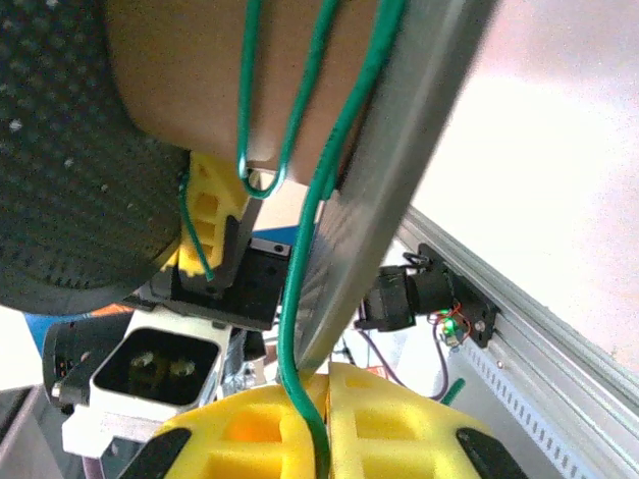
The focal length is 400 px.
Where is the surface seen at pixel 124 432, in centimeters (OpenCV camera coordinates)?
(-7.8, 7.7, 15.8)

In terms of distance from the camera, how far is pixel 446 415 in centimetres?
6.8

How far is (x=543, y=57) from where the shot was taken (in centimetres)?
37.3

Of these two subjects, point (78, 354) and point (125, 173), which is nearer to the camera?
point (125, 173)

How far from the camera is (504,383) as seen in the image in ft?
1.63

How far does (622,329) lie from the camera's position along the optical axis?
0.33 metres

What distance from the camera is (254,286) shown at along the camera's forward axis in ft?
0.70

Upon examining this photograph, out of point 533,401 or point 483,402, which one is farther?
point 483,402

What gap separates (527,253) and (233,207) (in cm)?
36.6

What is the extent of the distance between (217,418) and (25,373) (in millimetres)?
999

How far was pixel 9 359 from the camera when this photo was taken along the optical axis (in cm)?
82.0

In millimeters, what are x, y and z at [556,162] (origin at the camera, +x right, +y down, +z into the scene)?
(222, -72, 374)

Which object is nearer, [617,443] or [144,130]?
[144,130]

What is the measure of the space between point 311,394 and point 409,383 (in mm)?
809

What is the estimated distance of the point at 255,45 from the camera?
8.9 cm

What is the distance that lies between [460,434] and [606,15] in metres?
0.38

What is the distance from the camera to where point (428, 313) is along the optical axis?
57.8 cm

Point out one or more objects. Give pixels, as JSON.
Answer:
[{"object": "green cable", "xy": [293, 291]}]
